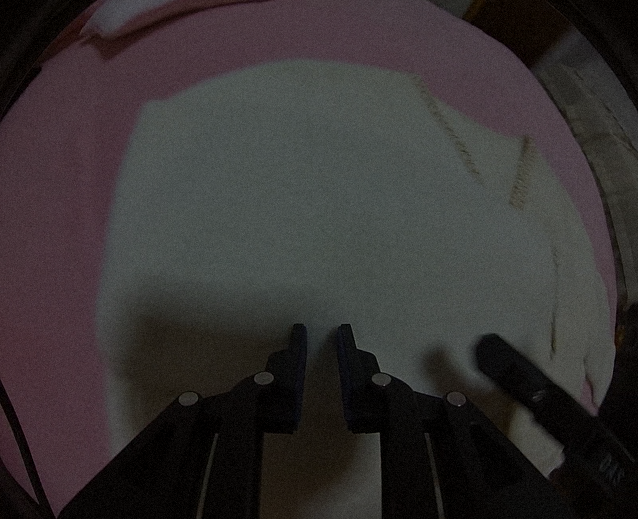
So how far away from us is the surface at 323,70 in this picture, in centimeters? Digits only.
20.1
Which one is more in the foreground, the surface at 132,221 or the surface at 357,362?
surface at 357,362
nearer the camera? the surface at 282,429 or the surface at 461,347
surface at 282,429
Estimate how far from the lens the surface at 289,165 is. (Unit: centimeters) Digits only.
15.9
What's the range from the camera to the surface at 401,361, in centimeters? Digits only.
14.8
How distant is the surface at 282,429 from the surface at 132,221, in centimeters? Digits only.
16.3
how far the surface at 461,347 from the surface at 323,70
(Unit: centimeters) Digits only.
29.4
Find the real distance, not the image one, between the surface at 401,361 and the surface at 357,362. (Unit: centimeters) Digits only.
6.4
